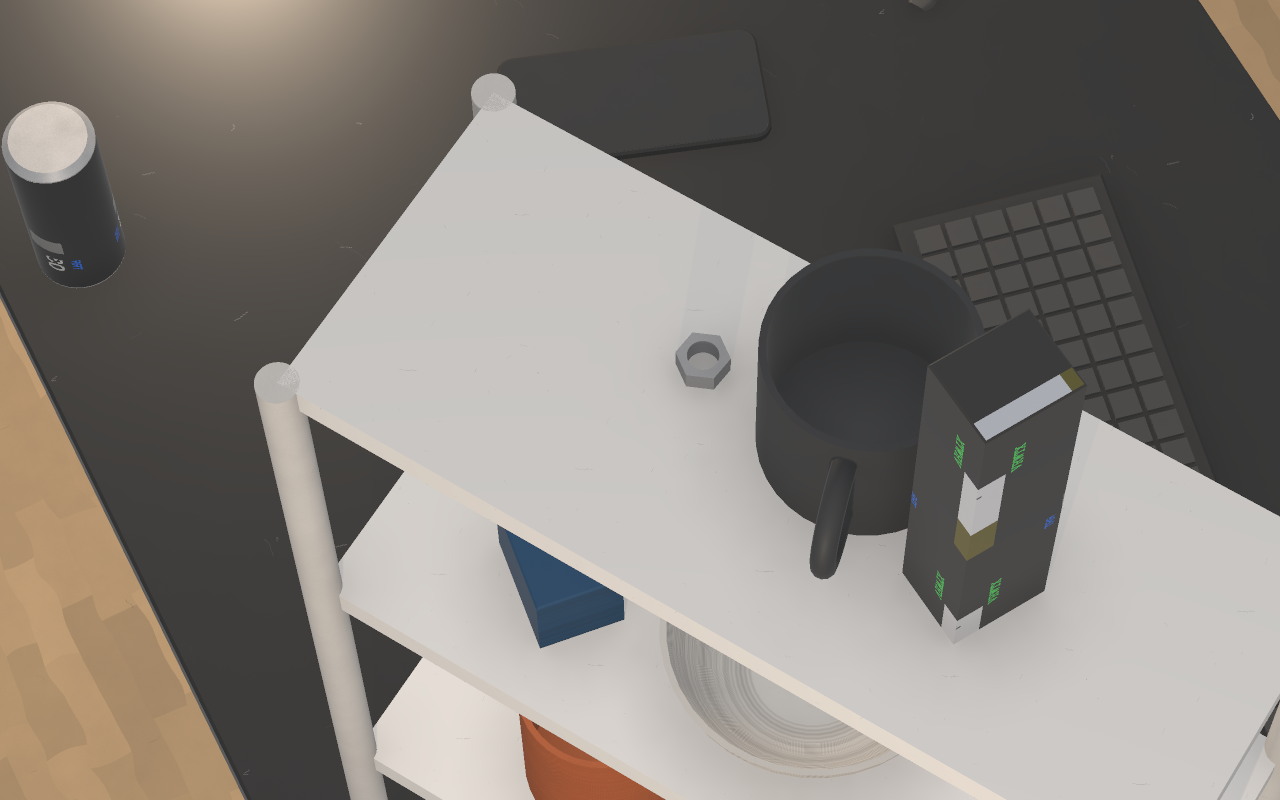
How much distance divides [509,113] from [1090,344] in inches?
27.98

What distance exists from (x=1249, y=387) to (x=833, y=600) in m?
0.791

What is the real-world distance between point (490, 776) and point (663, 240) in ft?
1.387

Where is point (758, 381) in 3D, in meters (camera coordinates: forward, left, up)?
(1.437, -0.045, 0.007)

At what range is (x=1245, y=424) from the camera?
2185mm

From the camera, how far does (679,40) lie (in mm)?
2295

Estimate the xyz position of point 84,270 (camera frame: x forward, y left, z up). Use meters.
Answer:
(2.211, 0.326, 0.076)

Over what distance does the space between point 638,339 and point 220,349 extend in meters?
0.745

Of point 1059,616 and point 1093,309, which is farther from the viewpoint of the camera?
point 1093,309

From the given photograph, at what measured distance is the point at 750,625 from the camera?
4.777ft

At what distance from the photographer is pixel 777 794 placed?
64.58 inches

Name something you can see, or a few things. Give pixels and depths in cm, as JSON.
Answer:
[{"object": "can", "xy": [64, 194], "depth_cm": 213.1}, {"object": "nut", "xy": [703, 346], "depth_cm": 150.4}]

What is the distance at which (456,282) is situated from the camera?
60.00 inches

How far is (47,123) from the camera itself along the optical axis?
2.129 meters

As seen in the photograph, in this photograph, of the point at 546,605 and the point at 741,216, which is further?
the point at 741,216

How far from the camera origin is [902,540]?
1471 millimetres

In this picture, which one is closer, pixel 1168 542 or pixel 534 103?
pixel 1168 542

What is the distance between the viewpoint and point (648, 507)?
147.9 centimetres
